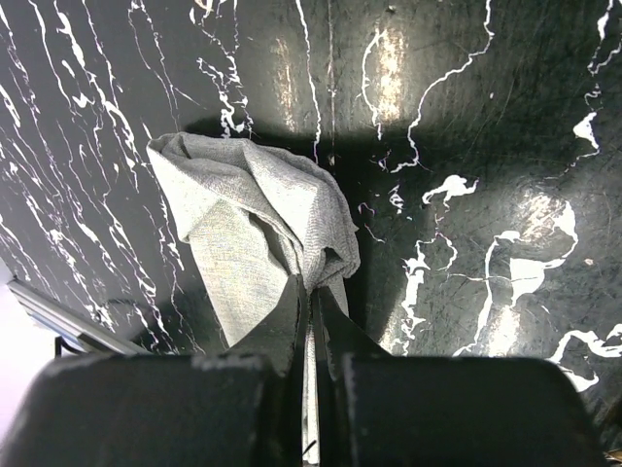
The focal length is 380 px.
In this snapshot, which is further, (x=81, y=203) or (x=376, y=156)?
(x=81, y=203)

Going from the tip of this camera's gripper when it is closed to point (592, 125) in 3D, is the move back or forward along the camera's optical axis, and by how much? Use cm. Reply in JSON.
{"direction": "back", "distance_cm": 3.0}

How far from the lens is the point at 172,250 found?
0.30 meters

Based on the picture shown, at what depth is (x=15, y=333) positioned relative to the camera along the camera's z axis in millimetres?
693

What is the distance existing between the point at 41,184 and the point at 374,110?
351mm

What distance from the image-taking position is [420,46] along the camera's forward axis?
132mm

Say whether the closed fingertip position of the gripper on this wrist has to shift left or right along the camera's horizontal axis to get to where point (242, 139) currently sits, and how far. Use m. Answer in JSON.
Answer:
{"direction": "left", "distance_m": 0.034}

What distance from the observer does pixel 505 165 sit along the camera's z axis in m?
0.14

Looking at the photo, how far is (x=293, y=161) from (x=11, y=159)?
0.34 m

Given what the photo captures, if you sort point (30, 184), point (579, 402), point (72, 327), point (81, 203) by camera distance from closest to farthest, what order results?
point (579, 402), point (81, 203), point (30, 184), point (72, 327)

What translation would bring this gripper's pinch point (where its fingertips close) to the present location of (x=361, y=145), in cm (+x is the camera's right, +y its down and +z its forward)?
(2.2, -5.9, 1.6)

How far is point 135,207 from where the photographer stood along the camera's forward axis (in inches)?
11.46

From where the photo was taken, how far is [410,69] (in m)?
0.14

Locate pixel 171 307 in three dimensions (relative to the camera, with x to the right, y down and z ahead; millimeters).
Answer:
(-134, 66, 356)

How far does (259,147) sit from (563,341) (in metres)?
0.16

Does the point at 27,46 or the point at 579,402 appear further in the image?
the point at 27,46

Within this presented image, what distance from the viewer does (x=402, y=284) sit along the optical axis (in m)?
0.20

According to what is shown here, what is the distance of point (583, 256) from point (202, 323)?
291mm

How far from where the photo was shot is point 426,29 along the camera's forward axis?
129 mm

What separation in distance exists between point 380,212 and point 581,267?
0.271ft

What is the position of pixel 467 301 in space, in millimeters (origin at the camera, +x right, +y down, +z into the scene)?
(72, 30, 179)

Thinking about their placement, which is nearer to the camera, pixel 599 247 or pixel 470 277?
pixel 599 247

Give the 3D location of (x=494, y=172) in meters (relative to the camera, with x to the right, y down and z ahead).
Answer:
(0.067, -0.024, 0.142)

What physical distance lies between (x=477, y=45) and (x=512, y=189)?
0.05 m

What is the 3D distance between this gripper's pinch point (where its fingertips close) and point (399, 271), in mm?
62

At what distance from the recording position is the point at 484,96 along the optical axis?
130 mm

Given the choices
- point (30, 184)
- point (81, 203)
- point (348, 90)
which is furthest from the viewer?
point (30, 184)
